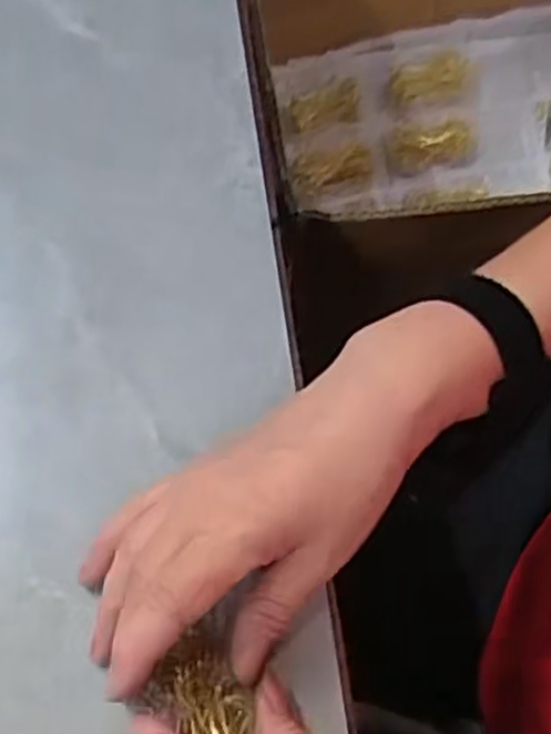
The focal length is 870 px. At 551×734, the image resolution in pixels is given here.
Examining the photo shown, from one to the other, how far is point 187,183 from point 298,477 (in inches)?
7.93

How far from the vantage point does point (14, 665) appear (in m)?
0.343

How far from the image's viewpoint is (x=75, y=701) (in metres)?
0.334

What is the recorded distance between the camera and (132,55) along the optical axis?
48.9 centimetres

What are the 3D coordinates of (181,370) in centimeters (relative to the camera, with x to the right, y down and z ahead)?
(-4.4, 0.4, 40.6)

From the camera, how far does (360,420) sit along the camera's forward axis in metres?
0.322

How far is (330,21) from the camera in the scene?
851 mm

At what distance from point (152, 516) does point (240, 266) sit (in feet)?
0.488

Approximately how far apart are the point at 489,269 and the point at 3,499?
0.232m

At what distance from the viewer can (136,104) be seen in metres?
0.476

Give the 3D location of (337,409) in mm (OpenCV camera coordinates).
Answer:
(23, 18, 326)

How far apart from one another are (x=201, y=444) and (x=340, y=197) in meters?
0.501

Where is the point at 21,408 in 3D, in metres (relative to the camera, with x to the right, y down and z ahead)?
(-0.117, 0.021, 0.402)

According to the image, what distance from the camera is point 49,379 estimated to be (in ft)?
1.345

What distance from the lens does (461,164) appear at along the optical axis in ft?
2.759

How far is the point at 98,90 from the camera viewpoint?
1.579ft
